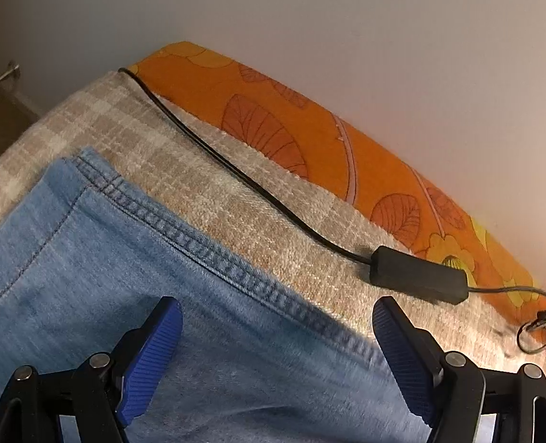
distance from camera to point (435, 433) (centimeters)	4.6
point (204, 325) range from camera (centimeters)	11.6
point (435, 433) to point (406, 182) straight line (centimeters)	19.2
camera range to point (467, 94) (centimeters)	15.1
